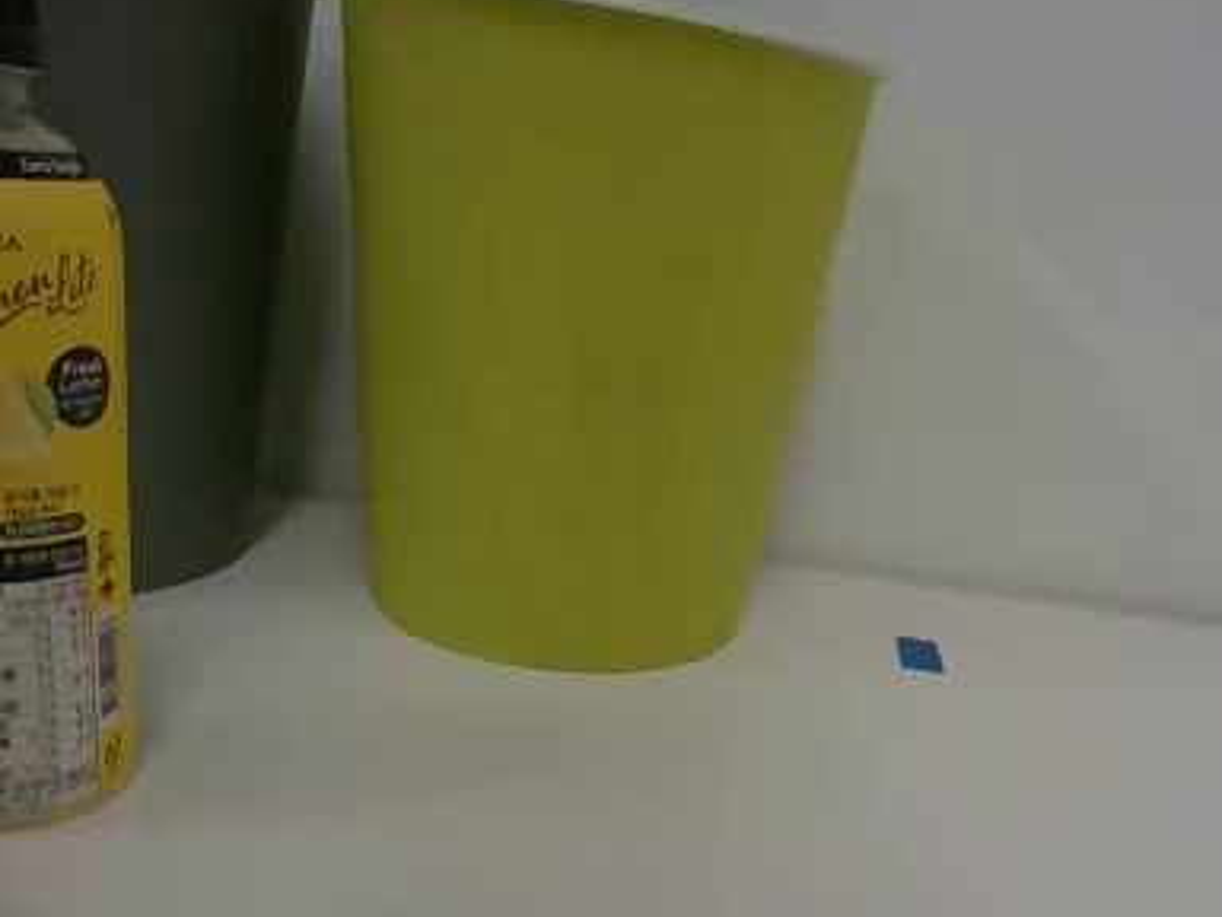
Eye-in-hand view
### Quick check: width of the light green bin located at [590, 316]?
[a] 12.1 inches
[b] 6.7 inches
b

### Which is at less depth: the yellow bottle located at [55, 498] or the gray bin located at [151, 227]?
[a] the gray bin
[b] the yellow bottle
b

